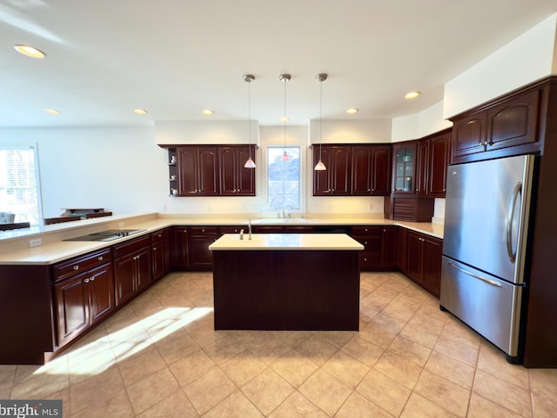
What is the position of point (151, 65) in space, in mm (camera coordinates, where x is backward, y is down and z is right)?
(-2268, -1481, -1316)

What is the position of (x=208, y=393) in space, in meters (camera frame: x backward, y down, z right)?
(-1.60, 1.34, -0.51)

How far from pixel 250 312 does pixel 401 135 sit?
3795mm

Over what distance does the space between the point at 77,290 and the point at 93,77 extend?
231 cm

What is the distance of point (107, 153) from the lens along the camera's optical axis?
447 centimetres

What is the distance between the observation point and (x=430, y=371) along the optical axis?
5.87ft

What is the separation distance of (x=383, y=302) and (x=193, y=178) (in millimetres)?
3710

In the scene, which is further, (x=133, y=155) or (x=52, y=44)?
(x=133, y=155)

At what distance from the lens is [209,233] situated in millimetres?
3920

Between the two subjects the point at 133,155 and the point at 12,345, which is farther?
the point at 133,155

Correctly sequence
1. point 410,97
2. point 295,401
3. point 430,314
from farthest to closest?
point 410,97, point 430,314, point 295,401

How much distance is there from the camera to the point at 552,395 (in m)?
1.58

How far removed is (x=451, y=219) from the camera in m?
2.47

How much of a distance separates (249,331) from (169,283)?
6.12 ft

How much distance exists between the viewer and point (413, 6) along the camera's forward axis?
155 cm

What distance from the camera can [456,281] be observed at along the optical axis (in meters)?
2.39

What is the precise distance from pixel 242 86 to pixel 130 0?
4.43 feet

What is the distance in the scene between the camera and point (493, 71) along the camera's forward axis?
6.84ft

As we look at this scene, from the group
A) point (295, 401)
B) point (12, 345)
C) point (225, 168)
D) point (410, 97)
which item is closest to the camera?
point (295, 401)

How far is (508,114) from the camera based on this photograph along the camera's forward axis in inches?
76.8

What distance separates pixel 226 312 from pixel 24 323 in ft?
5.46

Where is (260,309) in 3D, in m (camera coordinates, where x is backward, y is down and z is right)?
(-2.32, 1.06, -0.19)

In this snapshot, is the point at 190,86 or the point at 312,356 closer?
the point at 312,356
